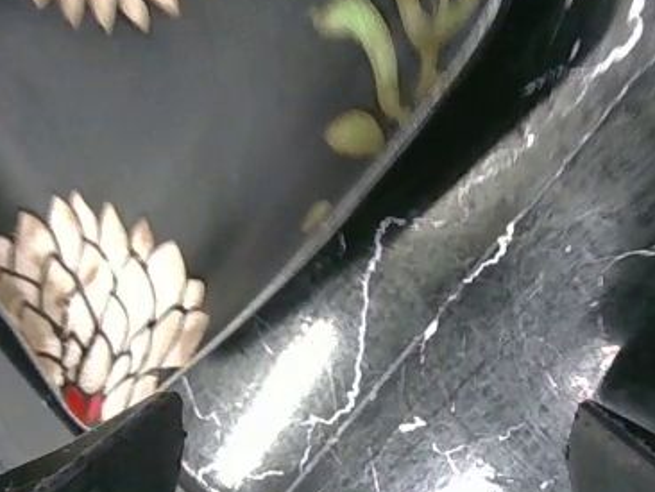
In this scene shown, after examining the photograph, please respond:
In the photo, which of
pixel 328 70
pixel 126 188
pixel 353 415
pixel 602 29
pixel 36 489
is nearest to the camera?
pixel 36 489

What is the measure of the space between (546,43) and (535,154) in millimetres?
22

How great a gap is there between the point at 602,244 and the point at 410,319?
0.172ft

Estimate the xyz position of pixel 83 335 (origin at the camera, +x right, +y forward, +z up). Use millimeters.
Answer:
(-79, 231, -29)

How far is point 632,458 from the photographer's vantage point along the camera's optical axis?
10.4 centimetres

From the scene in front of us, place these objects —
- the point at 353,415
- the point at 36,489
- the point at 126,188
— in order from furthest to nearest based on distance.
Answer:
the point at 126,188 > the point at 353,415 > the point at 36,489

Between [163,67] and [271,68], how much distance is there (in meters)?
0.038

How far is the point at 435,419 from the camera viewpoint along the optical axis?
17.9 cm

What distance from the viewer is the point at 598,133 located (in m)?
0.138

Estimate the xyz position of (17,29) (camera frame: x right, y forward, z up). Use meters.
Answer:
(-0.094, 0.227, 0.065)

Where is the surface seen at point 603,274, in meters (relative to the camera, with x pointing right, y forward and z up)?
(0.058, 0.144, -0.006)

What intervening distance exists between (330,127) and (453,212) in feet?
0.122

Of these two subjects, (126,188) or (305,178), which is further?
(126,188)

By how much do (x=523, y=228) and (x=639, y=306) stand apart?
0.030 metres

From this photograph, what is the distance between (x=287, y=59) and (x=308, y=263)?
52 millimetres

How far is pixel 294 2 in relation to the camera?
6.76 inches

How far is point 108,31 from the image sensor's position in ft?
0.686

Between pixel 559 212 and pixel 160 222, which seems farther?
pixel 160 222

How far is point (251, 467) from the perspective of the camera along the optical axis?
0.228 m

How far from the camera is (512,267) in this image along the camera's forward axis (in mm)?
156

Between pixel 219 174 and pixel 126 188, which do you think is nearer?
pixel 219 174

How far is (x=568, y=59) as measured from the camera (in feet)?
0.455

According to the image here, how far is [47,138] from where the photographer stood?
23.1 centimetres
